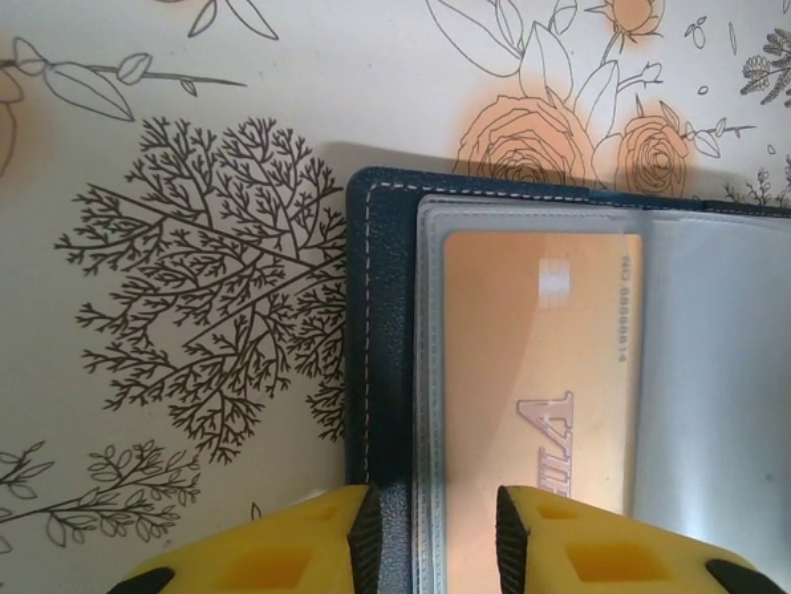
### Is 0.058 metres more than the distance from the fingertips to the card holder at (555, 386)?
Yes

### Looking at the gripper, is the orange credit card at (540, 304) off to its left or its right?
Right

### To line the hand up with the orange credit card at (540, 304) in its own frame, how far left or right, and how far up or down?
Right 0.022 metres; up 0.027 metres

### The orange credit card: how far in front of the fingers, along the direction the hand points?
0.030 metres

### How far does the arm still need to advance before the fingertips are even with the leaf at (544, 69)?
0.060 metres

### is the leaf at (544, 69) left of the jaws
No

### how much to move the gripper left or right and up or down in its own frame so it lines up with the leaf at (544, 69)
Right 0.024 metres; up 0.072 metres

